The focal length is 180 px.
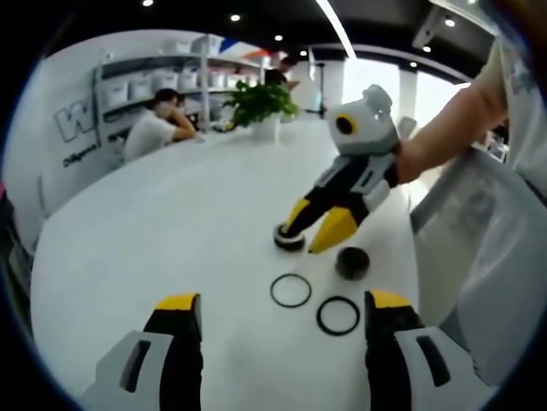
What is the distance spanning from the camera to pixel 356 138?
0.571 ft

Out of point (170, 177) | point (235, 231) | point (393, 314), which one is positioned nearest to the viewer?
point (393, 314)

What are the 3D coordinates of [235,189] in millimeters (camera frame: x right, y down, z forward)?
(-97, -46, 391)

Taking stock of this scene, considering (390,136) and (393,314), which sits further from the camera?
(390,136)

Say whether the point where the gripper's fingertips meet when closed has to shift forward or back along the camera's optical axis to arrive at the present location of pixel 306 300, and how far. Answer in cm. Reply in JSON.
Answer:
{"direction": "forward", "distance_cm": 6.0}

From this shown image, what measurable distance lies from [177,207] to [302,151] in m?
0.465

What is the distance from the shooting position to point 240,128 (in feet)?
3.950

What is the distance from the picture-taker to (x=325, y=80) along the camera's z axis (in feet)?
13.839

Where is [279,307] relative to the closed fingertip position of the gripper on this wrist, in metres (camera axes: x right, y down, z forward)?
(-0.004, 0.042, 0.054)

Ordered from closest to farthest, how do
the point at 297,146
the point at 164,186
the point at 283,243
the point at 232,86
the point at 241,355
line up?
1. the point at 241,355
2. the point at 283,243
3. the point at 164,186
4. the point at 297,146
5. the point at 232,86

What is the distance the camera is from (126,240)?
246 millimetres

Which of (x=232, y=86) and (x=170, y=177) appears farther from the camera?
(x=232, y=86)

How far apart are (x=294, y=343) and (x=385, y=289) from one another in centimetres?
12.2

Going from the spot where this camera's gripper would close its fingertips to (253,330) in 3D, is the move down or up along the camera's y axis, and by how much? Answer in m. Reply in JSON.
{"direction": "down", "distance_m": 0.058}

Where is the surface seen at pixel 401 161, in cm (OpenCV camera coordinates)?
(15.1, -6.1, 18.3)

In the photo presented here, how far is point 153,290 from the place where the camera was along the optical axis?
0.570 ft

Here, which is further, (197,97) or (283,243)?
(197,97)

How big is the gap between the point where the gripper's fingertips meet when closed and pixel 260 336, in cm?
7.0

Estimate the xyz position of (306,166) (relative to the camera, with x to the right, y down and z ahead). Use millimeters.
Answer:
(77, -125, 504)

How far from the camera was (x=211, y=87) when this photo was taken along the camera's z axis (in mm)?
2067

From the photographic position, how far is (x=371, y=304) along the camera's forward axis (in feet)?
0.264

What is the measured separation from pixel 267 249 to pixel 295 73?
5682mm

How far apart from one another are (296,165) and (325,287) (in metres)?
0.388

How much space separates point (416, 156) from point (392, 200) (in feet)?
0.593

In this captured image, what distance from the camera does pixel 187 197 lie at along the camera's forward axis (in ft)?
1.211

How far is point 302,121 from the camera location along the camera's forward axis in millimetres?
1541

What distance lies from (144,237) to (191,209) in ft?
0.363
